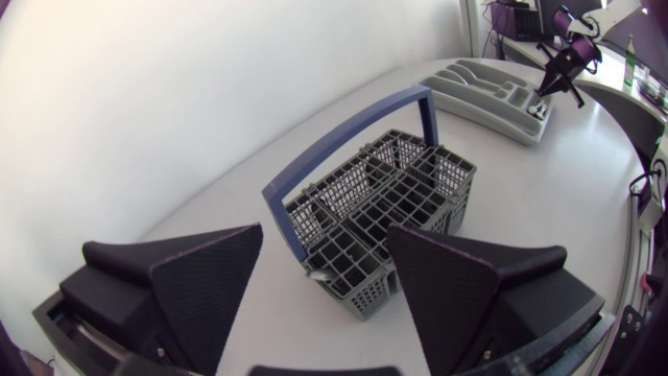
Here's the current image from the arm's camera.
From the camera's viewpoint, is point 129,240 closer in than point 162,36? Nope.
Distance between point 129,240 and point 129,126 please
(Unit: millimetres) A straight line from point 129,240 to point 129,126 would be 351mm long.
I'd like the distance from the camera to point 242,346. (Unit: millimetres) The z-distance from the camera to point 242,346 is 268mm.
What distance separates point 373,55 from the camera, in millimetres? Point 373,55 sits 775mm from the camera.
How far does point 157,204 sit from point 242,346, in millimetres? From point 242,346 to point 157,204 it is 479mm.
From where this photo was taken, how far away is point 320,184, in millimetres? Relative to the camera, point 320,184 sits at a depth of 306mm.
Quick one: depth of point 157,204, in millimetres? Measured from the camera, point 157,204 is 547mm away.
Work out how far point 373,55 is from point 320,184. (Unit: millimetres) Taking depth into account, point 373,55 and point 320,184 are 664mm apart.
